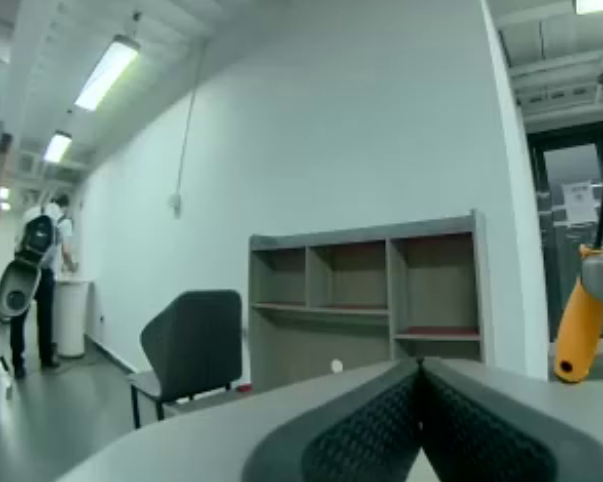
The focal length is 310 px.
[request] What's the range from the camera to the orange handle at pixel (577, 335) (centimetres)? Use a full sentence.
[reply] The distance between the camera and the orange handle at pixel (577, 335) comes out to 12.2 cm.
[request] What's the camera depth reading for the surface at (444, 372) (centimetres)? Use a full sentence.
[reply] The estimated depth of the surface at (444, 372) from the camera is 9.3 cm.
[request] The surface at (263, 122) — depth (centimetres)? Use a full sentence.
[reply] The surface at (263, 122) appears at a camera distance of 153.3 cm.
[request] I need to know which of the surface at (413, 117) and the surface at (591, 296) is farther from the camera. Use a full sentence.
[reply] Given the surface at (413, 117) and the surface at (591, 296), the farther one from the lens is the surface at (413, 117).
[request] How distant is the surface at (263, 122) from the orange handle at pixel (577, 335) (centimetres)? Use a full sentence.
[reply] The distance from the orange handle at pixel (577, 335) to the surface at (263, 122) is 159.1 cm.
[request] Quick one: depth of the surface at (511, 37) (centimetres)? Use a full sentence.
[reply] The surface at (511, 37) has a depth from the camera of 164.6 cm.
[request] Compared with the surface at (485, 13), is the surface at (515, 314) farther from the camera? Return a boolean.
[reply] False
